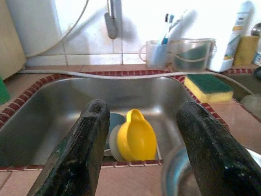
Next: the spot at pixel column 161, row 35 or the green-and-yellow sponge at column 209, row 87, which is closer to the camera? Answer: green-and-yellow sponge at column 209, row 87
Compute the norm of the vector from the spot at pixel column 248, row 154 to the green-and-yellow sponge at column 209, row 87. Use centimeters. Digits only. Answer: 32.7
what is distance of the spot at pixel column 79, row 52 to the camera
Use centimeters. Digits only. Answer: 54.0
